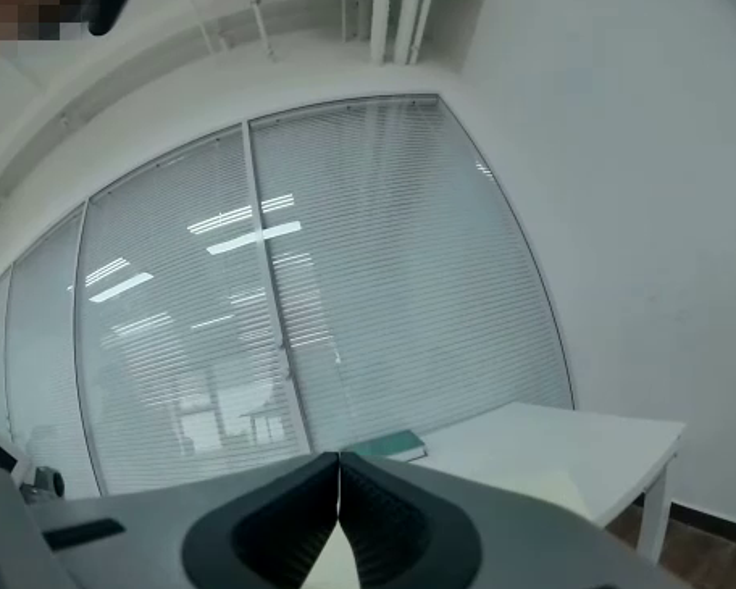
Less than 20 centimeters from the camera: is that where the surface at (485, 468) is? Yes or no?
no
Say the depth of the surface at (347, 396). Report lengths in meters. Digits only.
0.789
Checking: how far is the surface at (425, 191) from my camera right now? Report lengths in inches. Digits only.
41.1
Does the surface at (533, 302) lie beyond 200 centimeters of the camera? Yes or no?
no
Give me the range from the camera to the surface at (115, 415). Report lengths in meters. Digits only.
0.653
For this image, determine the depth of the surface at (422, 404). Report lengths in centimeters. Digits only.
79.8
